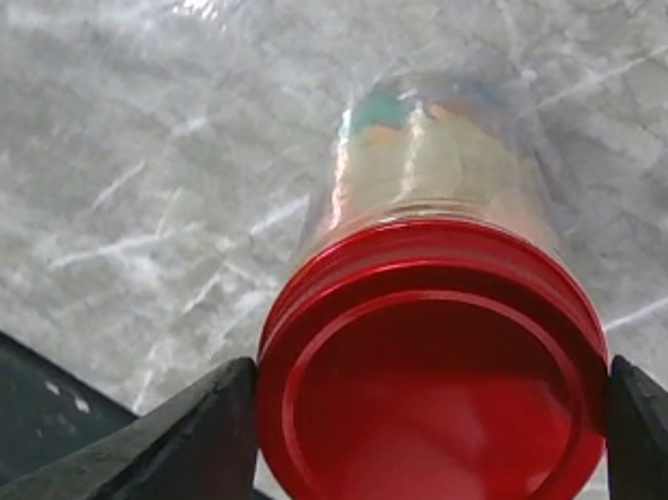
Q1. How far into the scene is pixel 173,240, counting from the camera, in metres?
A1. 0.274

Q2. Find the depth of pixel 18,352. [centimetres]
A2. 29.6

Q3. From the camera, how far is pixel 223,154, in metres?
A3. 0.260

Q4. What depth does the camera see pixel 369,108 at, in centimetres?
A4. 23.2

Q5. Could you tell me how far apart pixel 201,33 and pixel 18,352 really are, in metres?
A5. 0.126

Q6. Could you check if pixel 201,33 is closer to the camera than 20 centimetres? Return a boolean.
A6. False

